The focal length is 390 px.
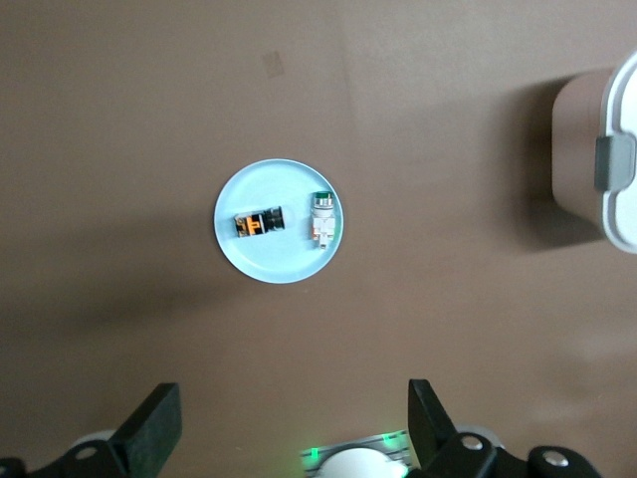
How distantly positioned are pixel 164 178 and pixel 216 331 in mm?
250

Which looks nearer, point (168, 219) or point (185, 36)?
point (185, 36)

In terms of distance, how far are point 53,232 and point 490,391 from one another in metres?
0.763

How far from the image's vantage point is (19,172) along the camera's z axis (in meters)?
0.530

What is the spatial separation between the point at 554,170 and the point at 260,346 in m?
0.525

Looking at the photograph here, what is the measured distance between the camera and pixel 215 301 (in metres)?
0.605

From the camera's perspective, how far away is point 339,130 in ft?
1.785

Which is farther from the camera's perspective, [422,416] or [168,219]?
[168,219]

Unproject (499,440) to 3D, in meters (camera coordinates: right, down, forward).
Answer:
(0.337, 0.375, 0.726)

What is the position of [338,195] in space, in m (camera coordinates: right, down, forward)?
(0.025, -0.070, 0.571)

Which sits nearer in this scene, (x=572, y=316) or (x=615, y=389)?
(x=572, y=316)

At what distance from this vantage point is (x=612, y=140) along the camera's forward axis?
41.7 cm

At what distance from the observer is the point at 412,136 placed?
0.553 meters

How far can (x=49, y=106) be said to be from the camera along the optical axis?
509 mm

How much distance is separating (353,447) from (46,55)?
77.4cm

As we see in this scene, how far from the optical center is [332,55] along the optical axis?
515 millimetres

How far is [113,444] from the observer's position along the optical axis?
11.1cm

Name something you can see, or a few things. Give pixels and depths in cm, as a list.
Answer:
- pale blue plate (260, 260): 58.6 cm
- orange switch (259, 222): 54.6 cm
- small white-and-green component (322, 216): 54.6 cm
